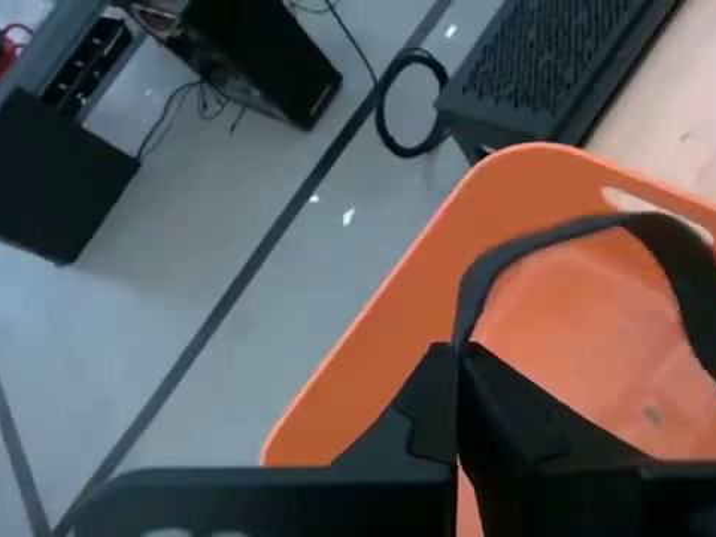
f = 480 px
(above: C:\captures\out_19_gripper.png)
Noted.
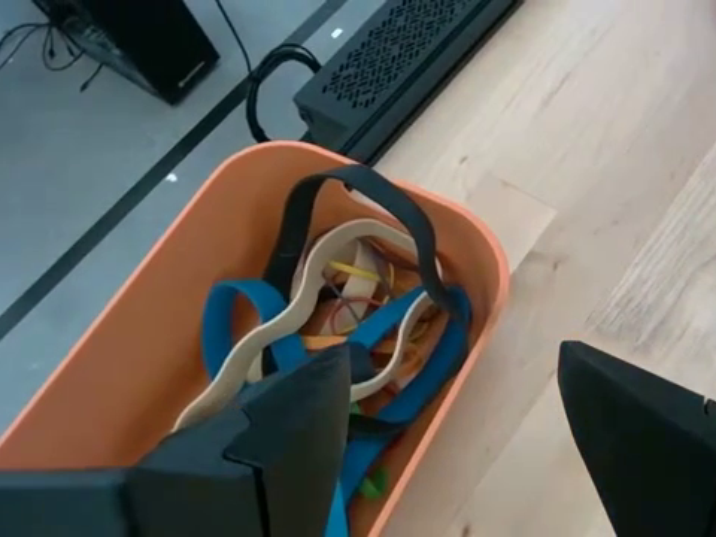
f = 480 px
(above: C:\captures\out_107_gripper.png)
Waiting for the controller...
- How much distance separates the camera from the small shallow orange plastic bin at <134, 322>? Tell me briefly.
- The depth is 0.23 m.
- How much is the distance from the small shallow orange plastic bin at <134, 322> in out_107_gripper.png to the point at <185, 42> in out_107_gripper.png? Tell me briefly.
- Somewhere around 1.59 m.
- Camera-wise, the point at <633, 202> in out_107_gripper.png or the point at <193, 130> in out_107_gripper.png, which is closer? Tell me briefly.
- The point at <633, 202> in out_107_gripper.png, it seems.
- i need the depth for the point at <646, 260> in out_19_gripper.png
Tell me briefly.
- 0.22 m.
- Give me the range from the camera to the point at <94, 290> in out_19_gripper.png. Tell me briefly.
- Close to 2.10 m.
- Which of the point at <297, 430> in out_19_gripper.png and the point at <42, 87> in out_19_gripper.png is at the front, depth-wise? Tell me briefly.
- Looks like the point at <297, 430> in out_19_gripper.png.
